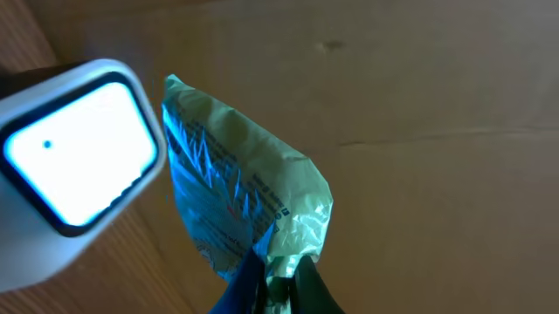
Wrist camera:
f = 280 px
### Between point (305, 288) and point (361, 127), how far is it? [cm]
Roughly 24.1 centimeters.

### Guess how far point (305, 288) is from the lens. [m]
Approximately 0.064 meters.

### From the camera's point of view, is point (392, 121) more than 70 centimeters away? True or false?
false

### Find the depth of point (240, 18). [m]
Roughly 0.234 meters from the viewpoint.

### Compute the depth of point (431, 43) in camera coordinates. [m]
Close to 0.239 meters.

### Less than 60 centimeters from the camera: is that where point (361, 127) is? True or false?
true

